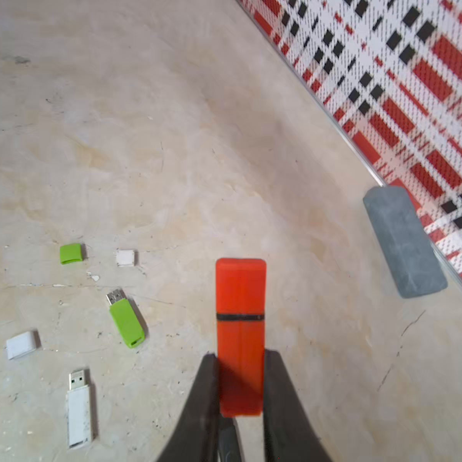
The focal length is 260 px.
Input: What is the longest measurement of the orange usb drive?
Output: 0.05 m
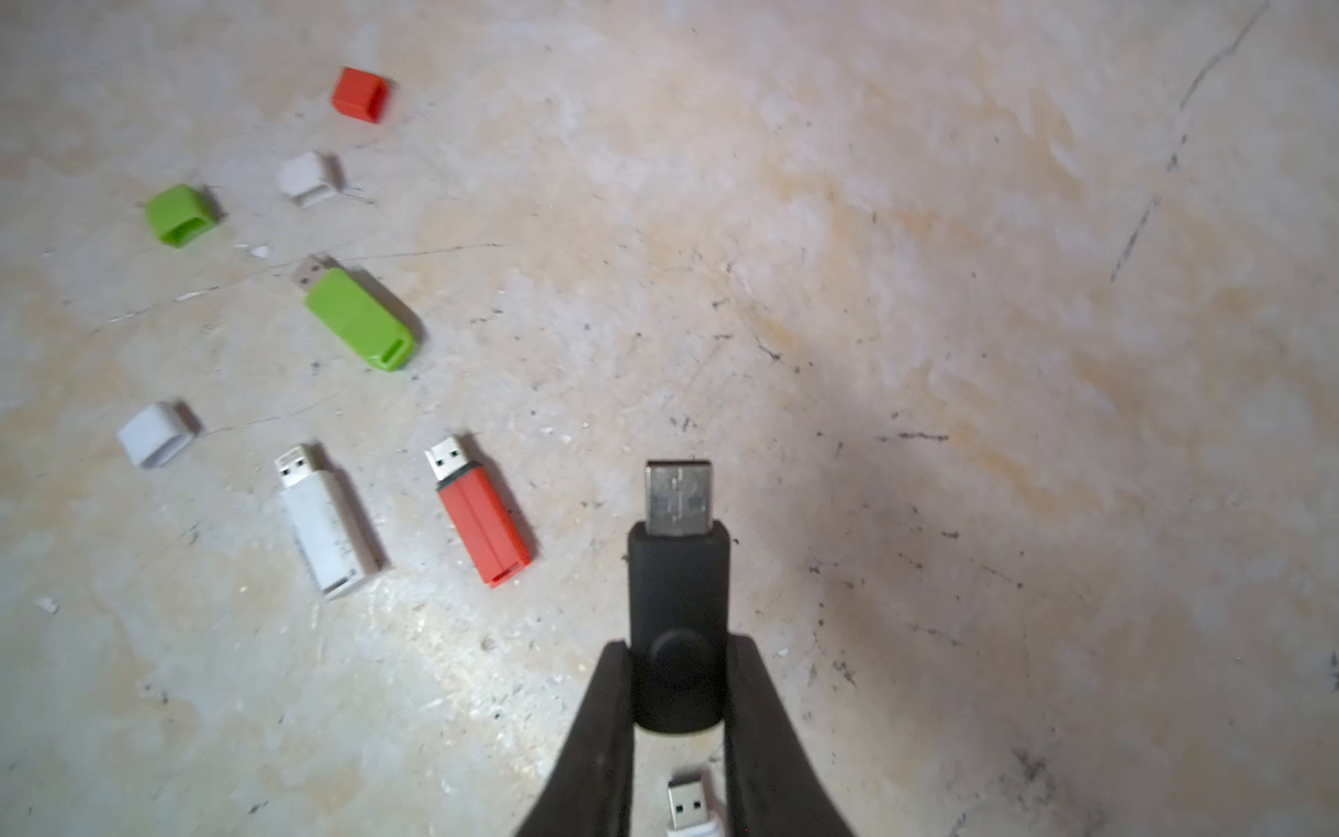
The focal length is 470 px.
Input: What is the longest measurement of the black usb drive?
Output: 0.05 m
